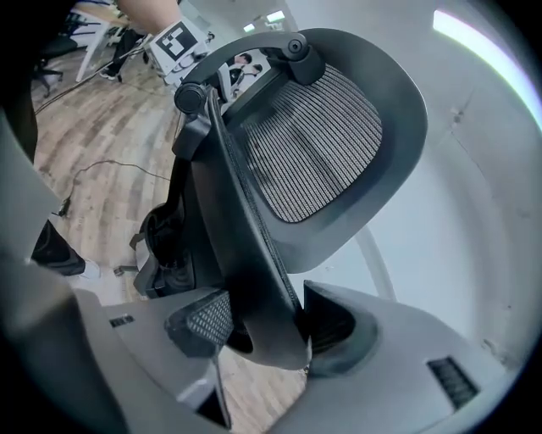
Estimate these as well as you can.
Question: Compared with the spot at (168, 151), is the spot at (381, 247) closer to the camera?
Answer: Yes.

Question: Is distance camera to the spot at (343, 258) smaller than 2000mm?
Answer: Yes.

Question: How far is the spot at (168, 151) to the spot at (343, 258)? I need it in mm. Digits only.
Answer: 2388

